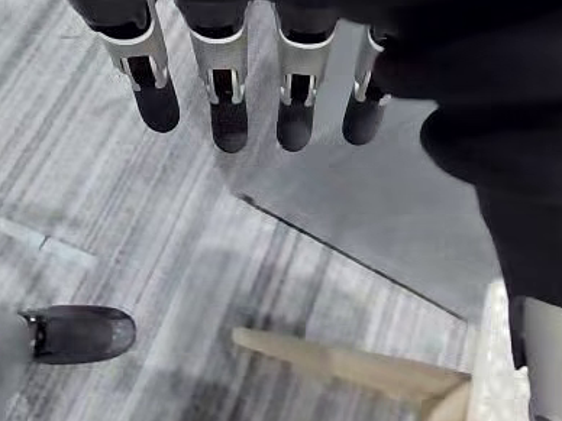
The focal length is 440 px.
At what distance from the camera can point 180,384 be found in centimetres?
55.2

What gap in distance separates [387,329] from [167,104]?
0.588 m

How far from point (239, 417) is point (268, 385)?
2.03 inches

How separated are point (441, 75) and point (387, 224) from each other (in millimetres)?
521

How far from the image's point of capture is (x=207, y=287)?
583mm

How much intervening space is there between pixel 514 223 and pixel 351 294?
604mm

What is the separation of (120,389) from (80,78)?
1.268 feet

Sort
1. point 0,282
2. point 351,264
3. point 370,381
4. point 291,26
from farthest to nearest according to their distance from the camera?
point 351,264 → point 0,282 → point 370,381 → point 291,26

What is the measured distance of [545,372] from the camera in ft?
0.280

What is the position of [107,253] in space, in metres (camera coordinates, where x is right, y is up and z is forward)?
(-0.210, -0.053, 0.551)

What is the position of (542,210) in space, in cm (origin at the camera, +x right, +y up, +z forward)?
(3.7, 0.0, 6.0)

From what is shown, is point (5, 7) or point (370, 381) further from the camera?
point (5, 7)

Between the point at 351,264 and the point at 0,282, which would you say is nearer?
the point at 0,282

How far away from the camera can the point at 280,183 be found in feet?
1.910

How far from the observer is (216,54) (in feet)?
0.465

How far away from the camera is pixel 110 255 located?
1.809 ft

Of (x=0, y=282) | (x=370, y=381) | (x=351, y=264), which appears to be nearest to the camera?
(x=370, y=381)

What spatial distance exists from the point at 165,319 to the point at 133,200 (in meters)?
0.155

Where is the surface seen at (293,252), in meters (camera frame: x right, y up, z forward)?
(0.018, -0.061, 0.632)

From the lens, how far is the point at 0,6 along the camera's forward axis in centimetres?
56.0

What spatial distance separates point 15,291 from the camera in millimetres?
514

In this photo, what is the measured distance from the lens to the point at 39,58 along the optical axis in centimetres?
56.3
